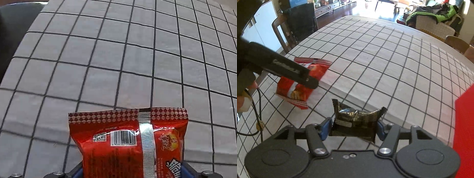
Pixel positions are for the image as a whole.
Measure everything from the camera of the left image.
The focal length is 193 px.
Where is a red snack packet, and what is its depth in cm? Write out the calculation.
Location: (132, 165)
Endpoints: (82, 163), (182, 162)
Size in pixels = sqrt((182 - 82)^2 + (163 - 162)^2) = 100 px
Real size ≈ 7.0 cm
Depth = focal length * real size / size in pixels = 193 * 7.0 / 100 = 13.5 cm
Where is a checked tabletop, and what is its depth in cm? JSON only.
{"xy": [160, 54], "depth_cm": 24.0}
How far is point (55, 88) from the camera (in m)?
0.19
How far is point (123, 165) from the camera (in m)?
0.12
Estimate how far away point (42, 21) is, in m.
0.23
